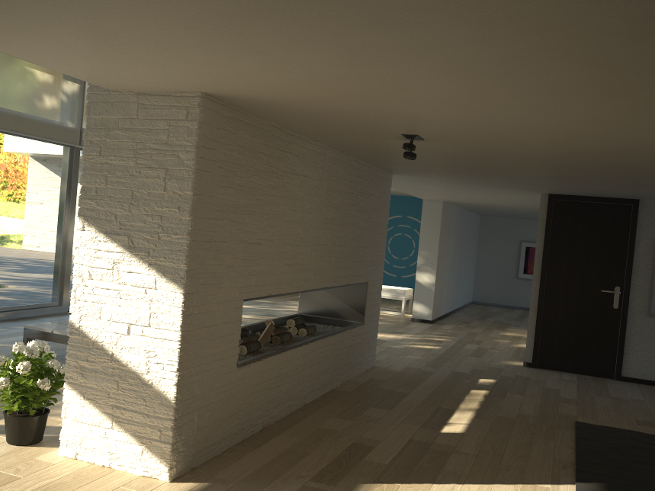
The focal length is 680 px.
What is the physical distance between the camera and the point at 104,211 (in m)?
3.52

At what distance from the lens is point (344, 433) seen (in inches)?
176

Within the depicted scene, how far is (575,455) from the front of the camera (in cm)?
445

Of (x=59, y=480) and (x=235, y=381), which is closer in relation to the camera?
(x=59, y=480)

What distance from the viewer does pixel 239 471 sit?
11.9 ft

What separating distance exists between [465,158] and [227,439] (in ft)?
8.62

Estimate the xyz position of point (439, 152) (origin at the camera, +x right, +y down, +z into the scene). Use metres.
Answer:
(0.79, -0.66, 4.80)

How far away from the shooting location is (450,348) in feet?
27.6

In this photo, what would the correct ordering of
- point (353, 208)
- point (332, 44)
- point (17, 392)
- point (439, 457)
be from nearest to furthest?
point (332, 44), point (17, 392), point (439, 457), point (353, 208)

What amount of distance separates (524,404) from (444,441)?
1553 millimetres

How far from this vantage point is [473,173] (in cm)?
607

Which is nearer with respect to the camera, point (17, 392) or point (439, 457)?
point (17, 392)

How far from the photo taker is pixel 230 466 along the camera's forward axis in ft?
12.1

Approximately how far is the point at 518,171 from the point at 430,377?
7.21ft

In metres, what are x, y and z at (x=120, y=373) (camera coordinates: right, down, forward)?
(-1.07, 0.66, 3.48)

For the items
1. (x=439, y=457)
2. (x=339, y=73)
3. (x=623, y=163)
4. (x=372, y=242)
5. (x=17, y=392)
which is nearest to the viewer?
(x=339, y=73)

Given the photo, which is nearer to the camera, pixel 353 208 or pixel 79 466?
pixel 79 466

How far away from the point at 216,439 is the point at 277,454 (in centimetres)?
38

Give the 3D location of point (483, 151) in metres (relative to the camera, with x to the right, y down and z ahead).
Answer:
(1.05, -0.63, 4.56)

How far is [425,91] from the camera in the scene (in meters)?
2.86

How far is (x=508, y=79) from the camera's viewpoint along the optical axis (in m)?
2.54

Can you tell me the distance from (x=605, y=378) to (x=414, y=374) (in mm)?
2290

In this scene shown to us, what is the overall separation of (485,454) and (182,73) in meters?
2.97
